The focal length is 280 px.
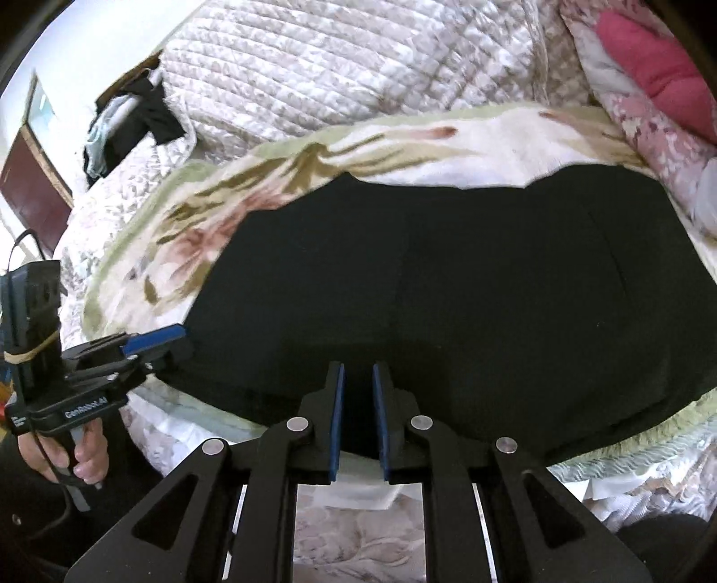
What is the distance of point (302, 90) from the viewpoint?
0.402m

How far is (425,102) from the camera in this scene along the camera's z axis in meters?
0.376

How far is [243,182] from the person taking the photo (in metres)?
0.411

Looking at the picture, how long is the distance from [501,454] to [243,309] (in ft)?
0.591

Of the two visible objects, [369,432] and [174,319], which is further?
[174,319]

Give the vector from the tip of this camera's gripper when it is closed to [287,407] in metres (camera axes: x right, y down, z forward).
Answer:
(-0.038, 0.021, 0.009)

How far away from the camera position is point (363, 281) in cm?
16.6

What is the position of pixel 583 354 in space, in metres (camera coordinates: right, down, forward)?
(0.101, 0.024, 0.090)

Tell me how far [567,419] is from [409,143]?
0.306 meters

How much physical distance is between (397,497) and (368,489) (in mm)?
16

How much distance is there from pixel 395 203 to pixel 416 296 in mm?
91

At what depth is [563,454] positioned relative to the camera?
8.0 centimetres

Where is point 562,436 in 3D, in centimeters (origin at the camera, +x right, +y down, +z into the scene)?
(8.7, 5.7, 8.1)

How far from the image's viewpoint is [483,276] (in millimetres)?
134

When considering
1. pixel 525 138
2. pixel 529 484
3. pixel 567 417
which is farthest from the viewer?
pixel 525 138

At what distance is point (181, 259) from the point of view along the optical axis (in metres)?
0.345

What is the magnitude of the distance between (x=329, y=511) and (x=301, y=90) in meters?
0.594

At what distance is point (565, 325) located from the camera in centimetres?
10.1

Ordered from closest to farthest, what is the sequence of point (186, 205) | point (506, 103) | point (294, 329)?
point (294, 329)
point (506, 103)
point (186, 205)

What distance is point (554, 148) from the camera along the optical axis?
188mm

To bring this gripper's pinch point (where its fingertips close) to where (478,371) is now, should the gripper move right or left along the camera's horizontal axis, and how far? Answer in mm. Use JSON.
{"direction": "right", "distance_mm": 54}

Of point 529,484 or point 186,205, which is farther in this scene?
point 186,205

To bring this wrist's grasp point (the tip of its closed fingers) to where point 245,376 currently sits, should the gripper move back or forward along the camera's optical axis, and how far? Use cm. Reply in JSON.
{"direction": "forward", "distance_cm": 2.7}

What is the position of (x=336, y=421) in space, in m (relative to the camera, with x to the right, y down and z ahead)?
(-0.007, 0.039, 0.083)

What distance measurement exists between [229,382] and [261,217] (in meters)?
0.171

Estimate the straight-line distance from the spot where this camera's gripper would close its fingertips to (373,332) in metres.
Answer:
0.027

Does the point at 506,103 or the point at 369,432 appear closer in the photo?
the point at 369,432
